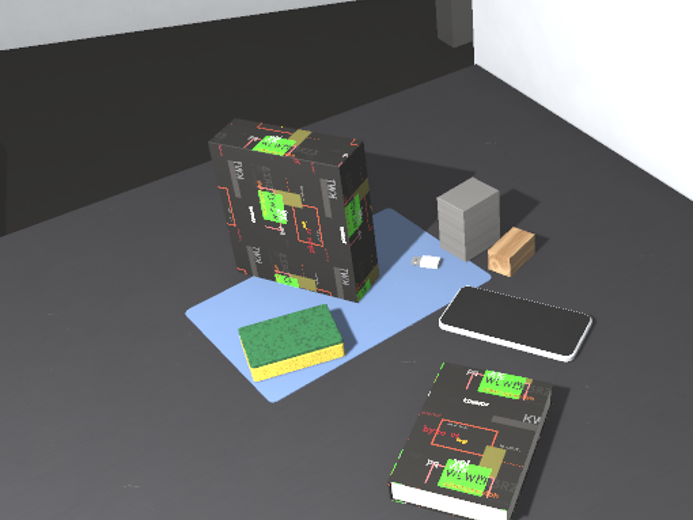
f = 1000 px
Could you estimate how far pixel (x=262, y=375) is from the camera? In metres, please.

about 1.110 meters

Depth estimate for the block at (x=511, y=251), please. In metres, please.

about 1.204 meters

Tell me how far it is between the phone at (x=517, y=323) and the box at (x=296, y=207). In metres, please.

about 0.284 meters

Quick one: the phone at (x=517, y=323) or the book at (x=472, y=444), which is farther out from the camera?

the phone

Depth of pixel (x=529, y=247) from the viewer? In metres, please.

about 1.226 meters

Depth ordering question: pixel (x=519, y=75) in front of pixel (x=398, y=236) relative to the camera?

no

